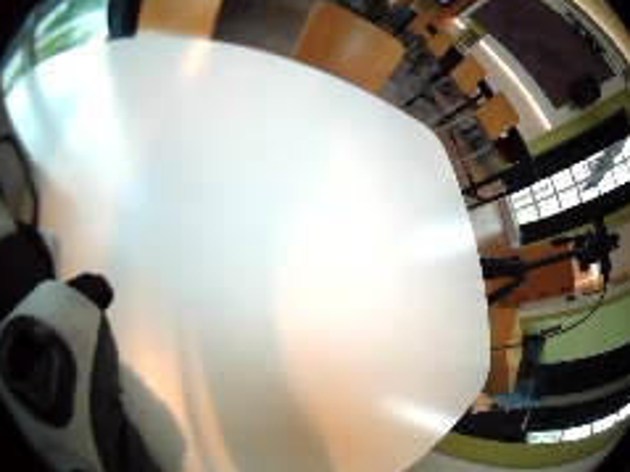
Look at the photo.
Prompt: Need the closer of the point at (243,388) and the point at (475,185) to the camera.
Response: the point at (243,388)

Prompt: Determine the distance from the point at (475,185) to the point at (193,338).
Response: ~82.2 inches

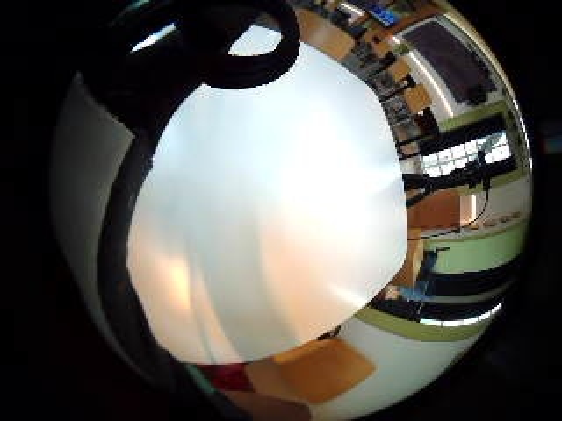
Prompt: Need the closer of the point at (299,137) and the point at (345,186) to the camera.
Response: the point at (299,137)

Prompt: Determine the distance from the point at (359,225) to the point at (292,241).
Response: ~5.9 inches

